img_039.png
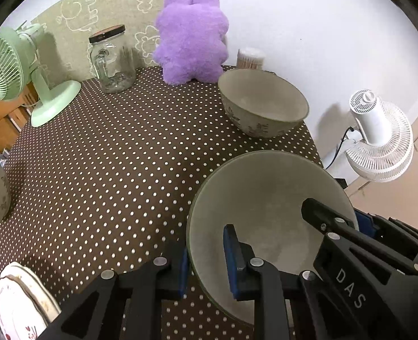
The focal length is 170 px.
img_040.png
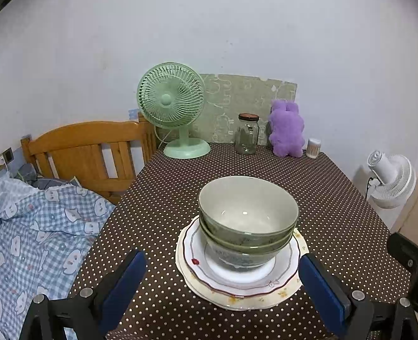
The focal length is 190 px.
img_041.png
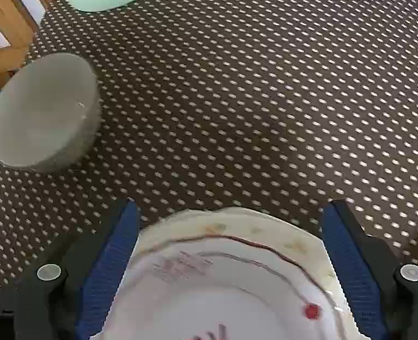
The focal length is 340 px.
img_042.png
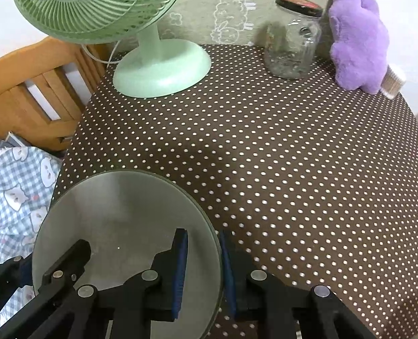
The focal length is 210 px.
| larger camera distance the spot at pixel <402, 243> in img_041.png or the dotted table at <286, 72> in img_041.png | The dotted table at <286, 72> in img_041.png. |
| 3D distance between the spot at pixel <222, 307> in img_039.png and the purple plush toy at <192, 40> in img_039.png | 0.345 m. |
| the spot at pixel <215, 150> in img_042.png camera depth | 0.241 m. |
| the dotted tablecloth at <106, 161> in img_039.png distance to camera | 0.210 m. |
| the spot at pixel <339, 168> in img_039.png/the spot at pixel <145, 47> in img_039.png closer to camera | The spot at pixel <145, 47> in img_039.png. |
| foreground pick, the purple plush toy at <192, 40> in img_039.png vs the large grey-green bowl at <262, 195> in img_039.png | The large grey-green bowl. |
